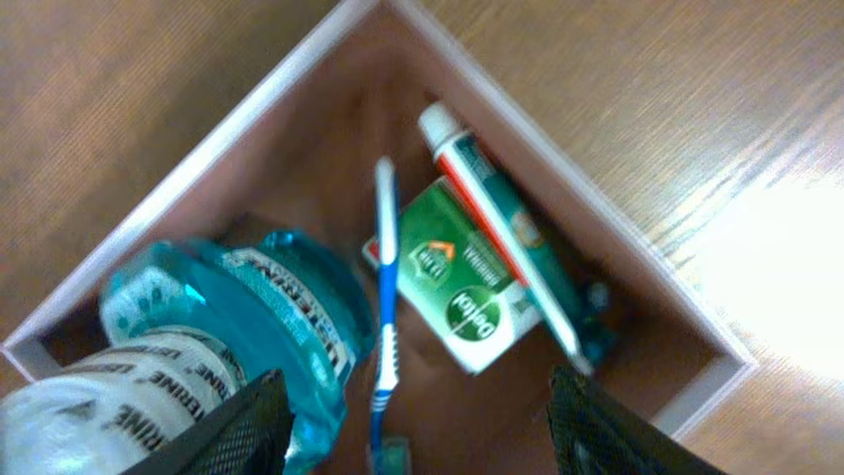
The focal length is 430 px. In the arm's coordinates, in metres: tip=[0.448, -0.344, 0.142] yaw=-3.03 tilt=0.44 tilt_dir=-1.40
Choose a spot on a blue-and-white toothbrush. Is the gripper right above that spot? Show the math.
Blue-and-white toothbrush: at (385, 170)
Where the gripper would land: (429, 303)
Gap right in the picture ≈ -0.020 m
Gap up in the picture ≈ 0.064 m
Picture right, in the arm's axes = (cos(yaw), sin(yaw)) = (cos(-3.03), sin(-3.03)) = (-0.994, -0.111)
Picture up, in the arm's axes = (-sin(yaw), cos(yaw)) = (0.111, -0.994)
Move = gap right × picture right + gap up × picture up = -0.020 × (-0.994, -0.111) + 0.064 × (0.111, -0.994) = (0.027, -0.061) m
New position = tip + move = (0.448, -0.344) + (0.027, -0.061) = (0.475, -0.405) m
Length of the move = √(0.027² + (-0.061)²) = 0.067 m
Lined up (within 0.02 m)? 0.067 ≥ 0.02, so no
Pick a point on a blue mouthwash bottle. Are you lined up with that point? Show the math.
Blue mouthwash bottle: at (271, 296)
Where the gripper would land: (429, 303)
Gap right in the picture ≈ -0.048 m
Gap up in the picture ≈ 0.014 m
Picture right, in the arm's axes = (cos(yaw), sin(yaw)) = (cos(-3.03), sin(-3.03)) = (-0.994, -0.111)
Picture up, in the arm's axes = (-sin(yaw), cos(yaw)) = (0.111, -0.994)
Move = gap right × picture right + gap up × picture up = -0.048 × (-0.994, -0.111) + 0.014 × (0.111, -0.994) = (0.049, -0.009) m
New position = tip + move = (0.448, -0.344) + (0.049, -0.009) = (0.497, -0.353) m
Length of the move = √(0.049² + (-0.009)²) = 0.050 m
Lined up (within 0.02 m)? 0.050 ≥ 0.02, so no
